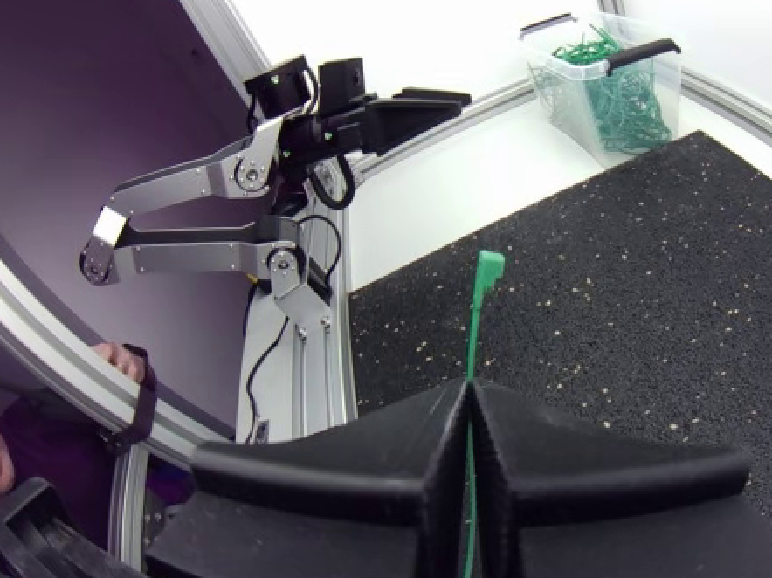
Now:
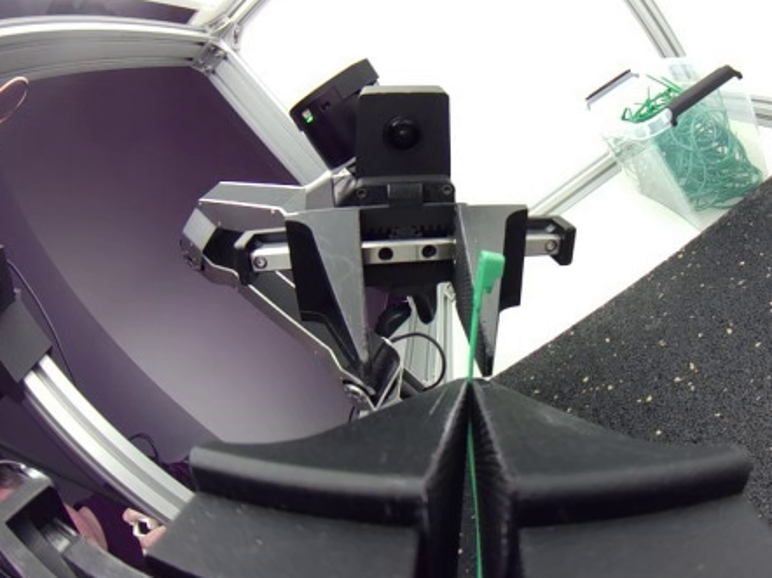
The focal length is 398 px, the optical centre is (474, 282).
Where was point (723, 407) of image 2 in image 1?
[616, 319]
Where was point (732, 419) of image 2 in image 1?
[624, 330]
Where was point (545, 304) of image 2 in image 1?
[447, 208]
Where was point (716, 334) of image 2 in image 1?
[612, 258]
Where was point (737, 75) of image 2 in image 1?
[677, 50]
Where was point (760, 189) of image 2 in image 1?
[668, 146]
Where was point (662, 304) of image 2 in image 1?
[564, 224]
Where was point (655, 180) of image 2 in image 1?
[571, 115]
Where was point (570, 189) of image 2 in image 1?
[486, 104]
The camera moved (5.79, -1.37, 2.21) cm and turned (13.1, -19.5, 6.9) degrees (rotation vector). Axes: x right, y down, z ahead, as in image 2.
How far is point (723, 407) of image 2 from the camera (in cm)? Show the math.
Same point in image 1: (616, 319)
Lens distortion: too large to triangulate
Depth ≈ 26.9 cm
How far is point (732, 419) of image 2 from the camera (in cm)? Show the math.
Same point in image 1: (624, 330)
Lens distortion: too large to triangulate
Depth ≈ 25.5 cm
